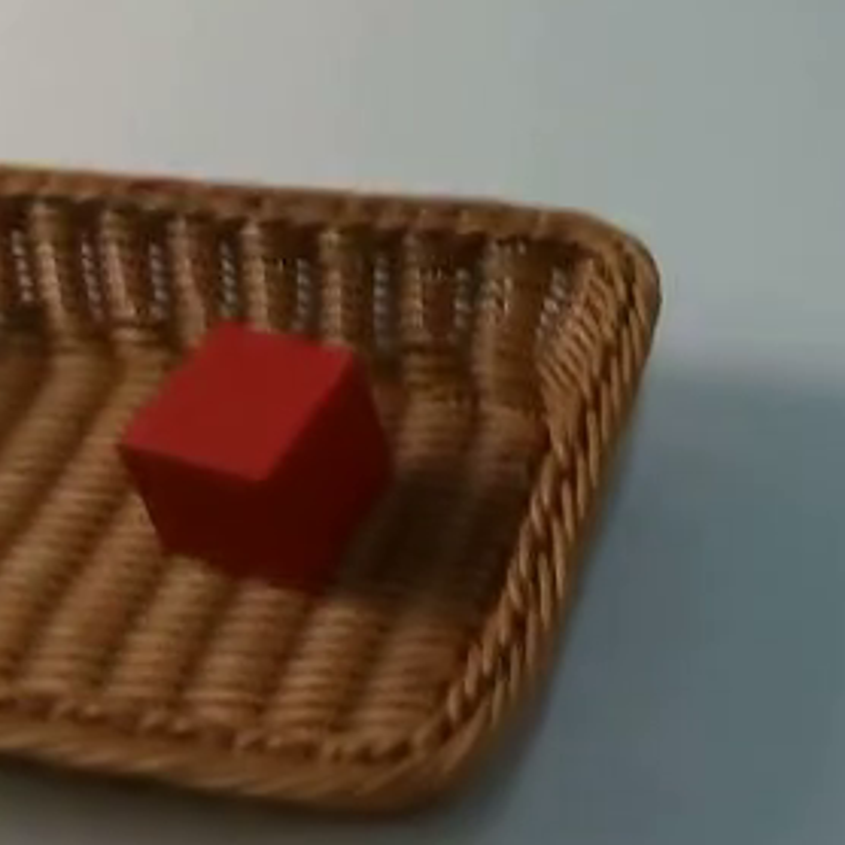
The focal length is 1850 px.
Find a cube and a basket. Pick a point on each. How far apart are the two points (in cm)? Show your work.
Cube: at (256, 445), depth ≈ 50.4 cm
Basket: at (600, 360), depth ≈ 50.1 cm
Gap across the image ≈ 9.6 cm
Depth gap = 50.4 - 50.1 = 0.3 cm
Total distance = √(gap across the image² + depth gap²) = √(9.6² + 0.3²) = 9.6 cm
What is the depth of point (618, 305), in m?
0.510
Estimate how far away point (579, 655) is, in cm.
50.7
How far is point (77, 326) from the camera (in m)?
0.601
